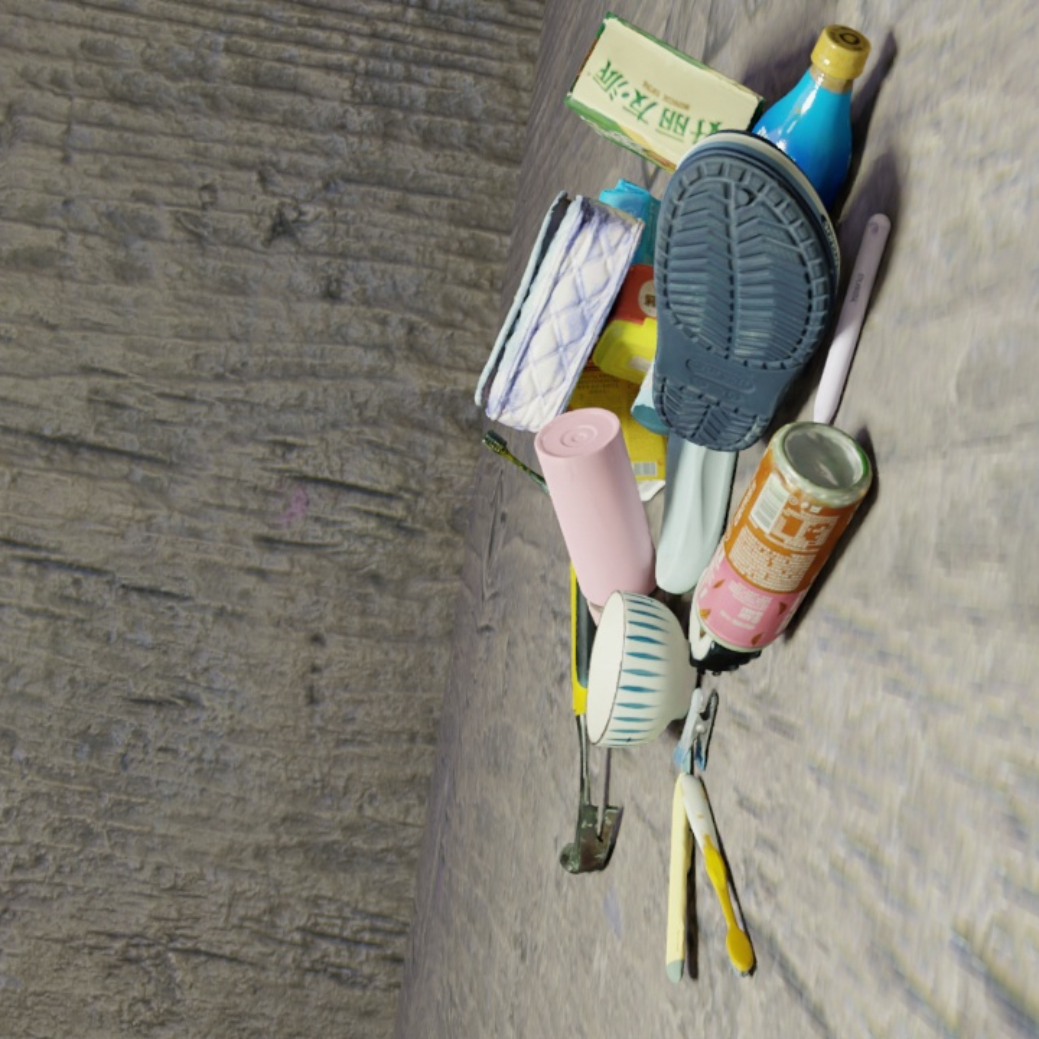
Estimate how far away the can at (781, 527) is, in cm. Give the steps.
Opposite edges: (820, 422), (698, 661)
Real size across the line of sight ≈ 15.1 cm
Size in the image = √((820 − 698)² + (661 − 422)²) = 268 px
Focal length ≈ 1320 px
Depth = focal length × real size ÷ size in the image = 1320 × 15.1 ÷ 268 = 74.4 cm
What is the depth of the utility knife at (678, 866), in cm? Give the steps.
Opposite edges: (680, 776), (671, 982)
Real size across the line of sight ≈ 14.4 cm
Size in the image = √((680 − 671)² + (982 − 776)²) = 206 px
Depth = focal length × real size ÷ size in the image = 1320 × 14.4 ÷ 206 = 92.3 cm
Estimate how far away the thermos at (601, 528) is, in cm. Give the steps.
Opposite edges: (570, 410), (624, 593)
Real size across the line of sight ≈ 14.8 cm
Size in the image = √((624 − 570)² + (593 − 410)²) = 191 px
Depth = focal length × real size ÷ size in the image = 1320 × 14.8 ÷ 191 = 102.3 cm
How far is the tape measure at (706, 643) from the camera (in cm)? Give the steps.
Opposite edges: (691, 600), (760, 655)
Real size across the line of sight ≈ 5.8 cm
Size in the image = √((760 − 691)² + (655 − 600)²) = 88 px
Depth = focal length × real size ÷ size in the image = 1320 × 5.8 ÷ 88 = 87.0 cm
